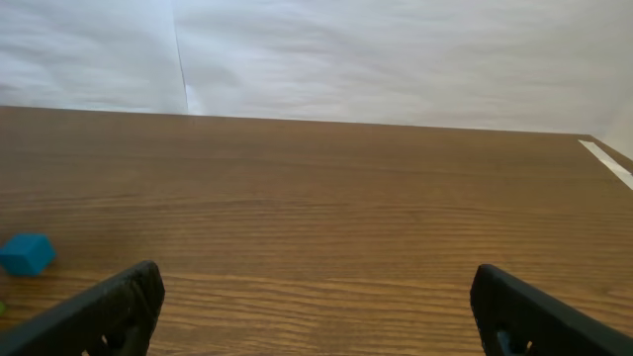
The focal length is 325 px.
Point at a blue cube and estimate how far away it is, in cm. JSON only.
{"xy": [25, 253], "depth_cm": 28.9}
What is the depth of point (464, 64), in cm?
58.3
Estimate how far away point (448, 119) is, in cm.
64.7
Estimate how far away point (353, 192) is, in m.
0.445
